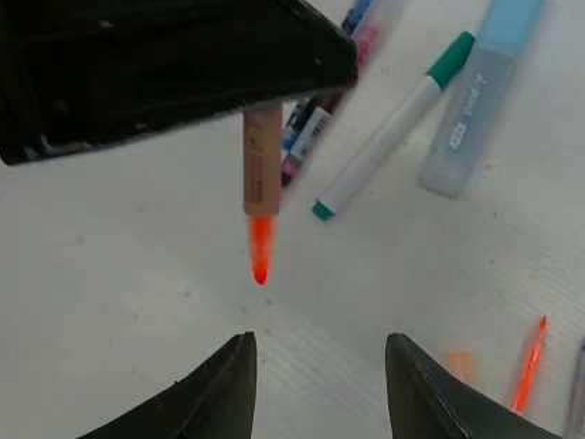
If you measured from the camera, how much farther would the spot at pixel (169,309) be than the spot at pixel (509,361) in inches? 2.7 inches.
Estimate how far the spot at pixel (553,147) lies from the spot at pixel (577,78) in the physical scene. In inches, please. 1.5 inches.
Can you tell how far the spot at pixel (553,147) is from the camera in inches? 10.6 inches.
the camera and the spot at pixel (72,198) less than 30 inches apart? Yes or no? Yes.
Quick one: the spot at pixel (43,26) or the spot at pixel (577,78), which is farther out from the camera? The spot at pixel (577,78).
Quick one: depth of the spot at pixel (197,334) in inches? 12.3 inches.
